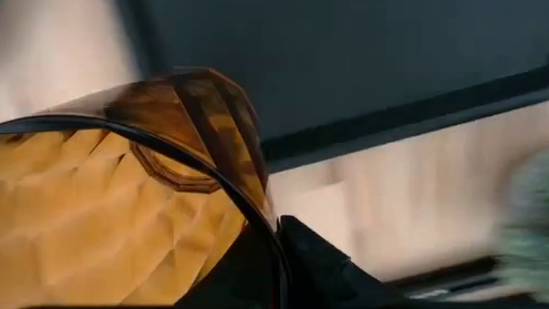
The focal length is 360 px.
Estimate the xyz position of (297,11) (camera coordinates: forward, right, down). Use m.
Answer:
(0.259, 0.015, -0.101)

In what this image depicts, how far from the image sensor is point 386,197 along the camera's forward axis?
12.95 inches

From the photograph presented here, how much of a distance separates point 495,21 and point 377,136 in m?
0.120

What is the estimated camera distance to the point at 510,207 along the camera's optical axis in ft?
1.059

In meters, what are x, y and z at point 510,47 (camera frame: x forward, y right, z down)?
(0.293, 0.180, -0.082)

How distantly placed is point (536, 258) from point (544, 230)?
21 millimetres

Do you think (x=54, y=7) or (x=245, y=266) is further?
(x=54, y=7)

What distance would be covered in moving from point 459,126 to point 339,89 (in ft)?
0.366

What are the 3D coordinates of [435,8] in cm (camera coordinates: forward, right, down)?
(27.5, 11.6, -10.6)

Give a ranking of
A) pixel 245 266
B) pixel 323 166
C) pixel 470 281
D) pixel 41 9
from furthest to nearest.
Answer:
pixel 470 281, pixel 323 166, pixel 41 9, pixel 245 266

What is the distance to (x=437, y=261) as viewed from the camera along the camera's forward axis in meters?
0.367

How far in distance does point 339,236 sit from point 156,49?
0.739ft

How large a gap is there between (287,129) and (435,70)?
122 mm

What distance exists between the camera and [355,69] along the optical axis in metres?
0.279

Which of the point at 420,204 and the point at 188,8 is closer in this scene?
the point at 188,8

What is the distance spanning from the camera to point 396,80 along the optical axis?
0.941ft

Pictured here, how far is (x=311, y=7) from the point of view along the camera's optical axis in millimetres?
260

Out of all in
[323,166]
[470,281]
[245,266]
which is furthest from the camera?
[470,281]

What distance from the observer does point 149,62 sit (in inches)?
9.81

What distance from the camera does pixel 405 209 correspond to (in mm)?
339

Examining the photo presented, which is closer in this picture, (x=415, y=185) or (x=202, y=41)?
(x=202, y=41)

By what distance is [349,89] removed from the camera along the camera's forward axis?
0.283 metres

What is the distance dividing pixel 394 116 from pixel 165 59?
0.180 m
